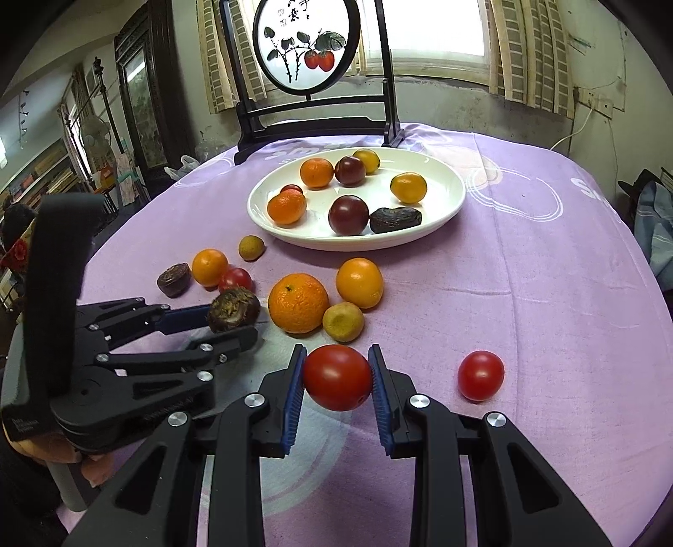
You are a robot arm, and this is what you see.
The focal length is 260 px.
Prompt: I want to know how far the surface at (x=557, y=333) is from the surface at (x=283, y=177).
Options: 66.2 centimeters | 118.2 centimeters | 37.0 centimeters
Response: 37.0 centimeters

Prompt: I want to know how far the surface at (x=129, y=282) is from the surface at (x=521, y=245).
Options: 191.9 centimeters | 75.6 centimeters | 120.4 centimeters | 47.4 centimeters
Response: 47.4 centimeters

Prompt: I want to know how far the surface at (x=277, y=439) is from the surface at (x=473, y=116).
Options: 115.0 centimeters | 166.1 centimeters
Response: 115.0 centimeters

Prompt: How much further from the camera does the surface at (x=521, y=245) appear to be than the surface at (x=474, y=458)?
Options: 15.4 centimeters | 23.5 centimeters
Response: 15.4 centimeters

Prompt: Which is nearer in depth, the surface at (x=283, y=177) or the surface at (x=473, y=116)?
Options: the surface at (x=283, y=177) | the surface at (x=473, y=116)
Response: the surface at (x=283, y=177)

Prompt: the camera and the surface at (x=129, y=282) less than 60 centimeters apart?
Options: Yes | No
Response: Yes

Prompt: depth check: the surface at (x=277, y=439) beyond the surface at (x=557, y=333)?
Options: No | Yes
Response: No

